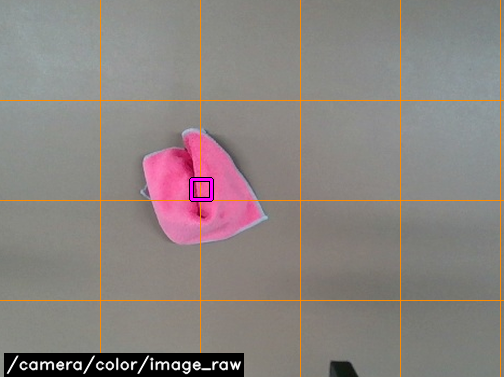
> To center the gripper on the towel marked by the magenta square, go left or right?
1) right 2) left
2
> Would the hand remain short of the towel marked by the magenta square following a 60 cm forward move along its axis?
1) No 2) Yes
1
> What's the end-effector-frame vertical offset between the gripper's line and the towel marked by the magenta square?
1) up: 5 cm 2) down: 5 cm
1
